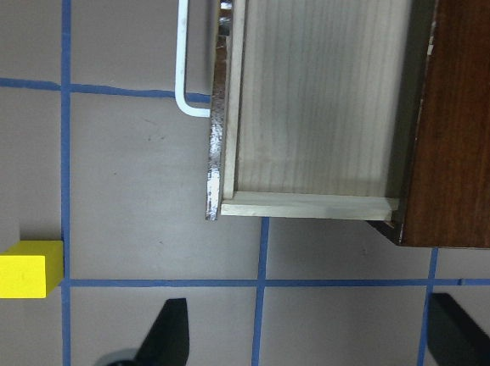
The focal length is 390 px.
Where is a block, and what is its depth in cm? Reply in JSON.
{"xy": [30, 268], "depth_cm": 42.8}
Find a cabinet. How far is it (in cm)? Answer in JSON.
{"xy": [484, 102], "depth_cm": 29.9}
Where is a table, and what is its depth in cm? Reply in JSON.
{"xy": [127, 180], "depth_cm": 48.0}
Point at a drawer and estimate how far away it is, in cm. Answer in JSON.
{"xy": [314, 86], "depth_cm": 37.0}
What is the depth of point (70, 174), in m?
0.47
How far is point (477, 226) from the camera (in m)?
0.31
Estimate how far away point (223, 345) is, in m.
0.53
